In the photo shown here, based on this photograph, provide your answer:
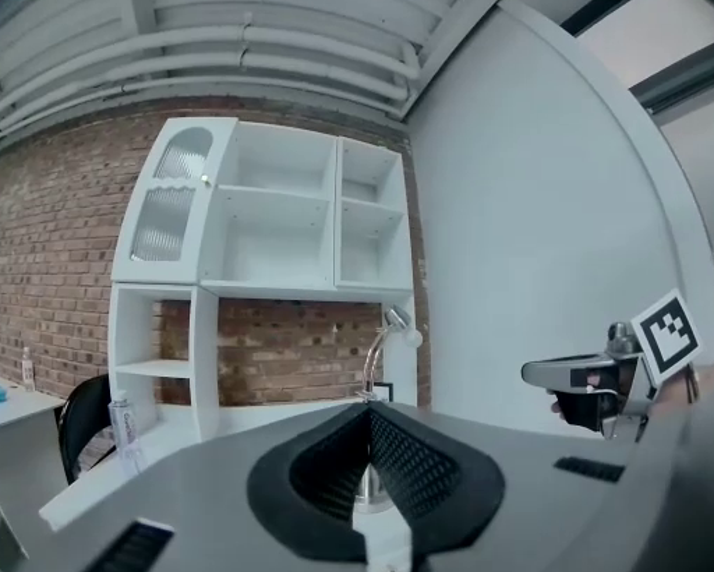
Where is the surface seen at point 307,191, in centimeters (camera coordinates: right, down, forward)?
(-23.0, -44.0, 92.6)

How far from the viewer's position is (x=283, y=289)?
0.607 m

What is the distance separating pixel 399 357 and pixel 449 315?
371 millimetres

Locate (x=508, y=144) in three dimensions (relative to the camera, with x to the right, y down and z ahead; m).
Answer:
(0.618, -0.591, 0.663)

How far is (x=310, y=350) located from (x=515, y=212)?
100.1 cm

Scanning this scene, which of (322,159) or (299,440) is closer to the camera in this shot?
(299,440)

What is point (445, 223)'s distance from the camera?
102.9 cm

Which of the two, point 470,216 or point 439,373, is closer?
point 470,216

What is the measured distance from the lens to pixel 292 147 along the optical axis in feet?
2.574

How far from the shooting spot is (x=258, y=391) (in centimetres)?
76.3

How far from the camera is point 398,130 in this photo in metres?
1.332

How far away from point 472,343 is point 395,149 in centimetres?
128.0

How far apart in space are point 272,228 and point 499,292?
38.00 inches

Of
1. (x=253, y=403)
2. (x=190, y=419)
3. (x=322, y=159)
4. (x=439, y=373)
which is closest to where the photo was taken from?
(x=190, y=419)

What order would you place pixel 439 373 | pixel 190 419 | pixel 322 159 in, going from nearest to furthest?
pixel 190 419 < pixel 322 159 < pixel 439 373

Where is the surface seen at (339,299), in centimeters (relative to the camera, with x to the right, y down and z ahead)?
(-7.2, 5.4, 85.6)

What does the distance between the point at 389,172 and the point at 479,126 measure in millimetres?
507

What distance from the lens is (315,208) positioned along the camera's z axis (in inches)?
29.32

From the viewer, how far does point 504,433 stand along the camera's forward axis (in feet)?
0.204

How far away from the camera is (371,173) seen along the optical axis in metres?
0.957

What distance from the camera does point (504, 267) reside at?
0.718 meters

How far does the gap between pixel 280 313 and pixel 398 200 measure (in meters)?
0.683

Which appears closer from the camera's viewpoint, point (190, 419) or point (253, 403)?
point (190, 419)
